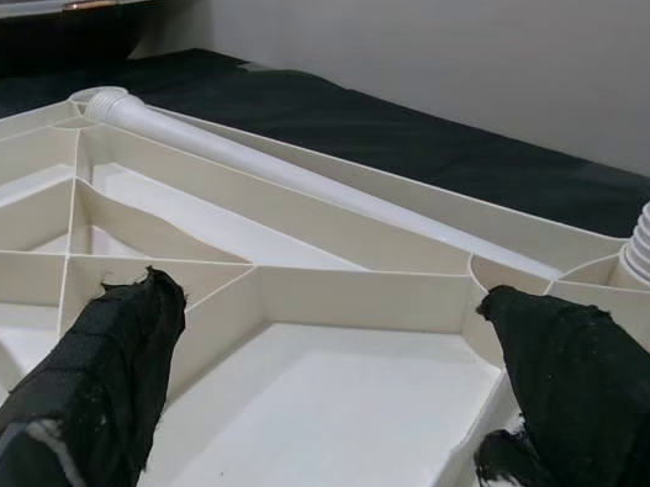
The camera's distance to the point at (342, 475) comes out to 19 cm.
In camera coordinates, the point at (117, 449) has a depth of 7 cm.
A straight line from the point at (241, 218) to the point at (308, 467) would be 19 cm long.
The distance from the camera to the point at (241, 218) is 34 cm.
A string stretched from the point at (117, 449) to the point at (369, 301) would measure 18 cm.
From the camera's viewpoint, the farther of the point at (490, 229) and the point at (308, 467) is the point at (490, 229).
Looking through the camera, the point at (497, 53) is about 49 cm away.
